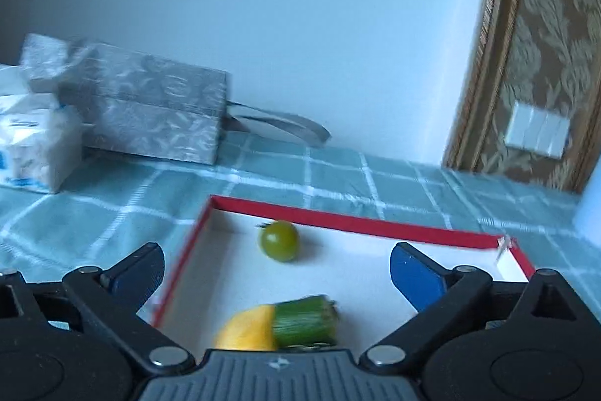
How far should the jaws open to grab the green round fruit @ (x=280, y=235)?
3.2 cm
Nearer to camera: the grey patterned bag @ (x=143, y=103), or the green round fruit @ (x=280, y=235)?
the green round fruit
